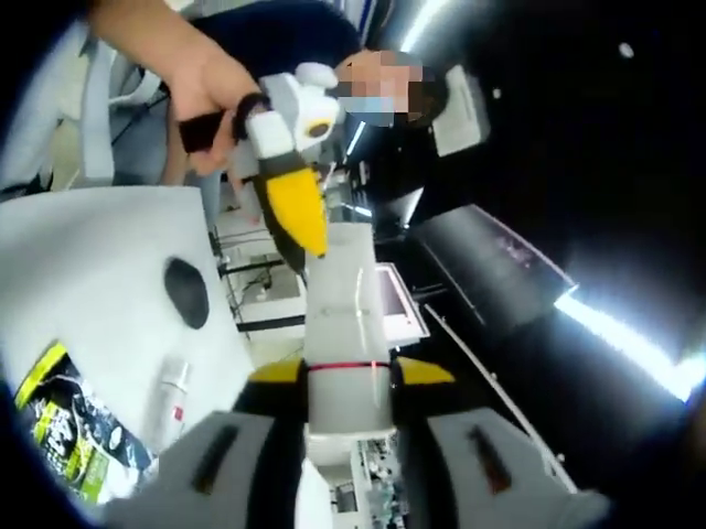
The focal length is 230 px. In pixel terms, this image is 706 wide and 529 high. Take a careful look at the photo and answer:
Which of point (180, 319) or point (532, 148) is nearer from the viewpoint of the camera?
point (180, 319)

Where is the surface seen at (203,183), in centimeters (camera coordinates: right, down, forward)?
(-48.5, -25.3, 61.4)

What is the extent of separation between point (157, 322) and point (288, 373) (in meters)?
0.224

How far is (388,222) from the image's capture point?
1.527 metres

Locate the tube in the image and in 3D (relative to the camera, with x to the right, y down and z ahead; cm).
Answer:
(344, 298), at (-0.4, 2.2, 13.3)

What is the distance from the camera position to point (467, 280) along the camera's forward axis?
60.8 cm

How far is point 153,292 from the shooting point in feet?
0.640

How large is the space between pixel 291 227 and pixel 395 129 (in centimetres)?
479.5

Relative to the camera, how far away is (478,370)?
2.832 m

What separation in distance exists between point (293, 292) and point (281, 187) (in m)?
1.868

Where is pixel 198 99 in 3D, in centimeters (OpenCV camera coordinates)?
(-12.6, -13.1, 12.2)

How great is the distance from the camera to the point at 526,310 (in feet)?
1.476

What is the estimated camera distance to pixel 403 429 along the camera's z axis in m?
0.071

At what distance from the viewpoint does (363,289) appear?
0.458ft

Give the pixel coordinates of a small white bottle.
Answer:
(170,402)

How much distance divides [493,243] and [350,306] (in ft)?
2.437

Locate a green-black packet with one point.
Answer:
(65,430)

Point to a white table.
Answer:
(100, 252)

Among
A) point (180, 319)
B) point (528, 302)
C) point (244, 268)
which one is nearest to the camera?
point (180, 319)

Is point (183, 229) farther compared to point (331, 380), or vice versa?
point (183, 229)

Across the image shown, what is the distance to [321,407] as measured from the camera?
84mm
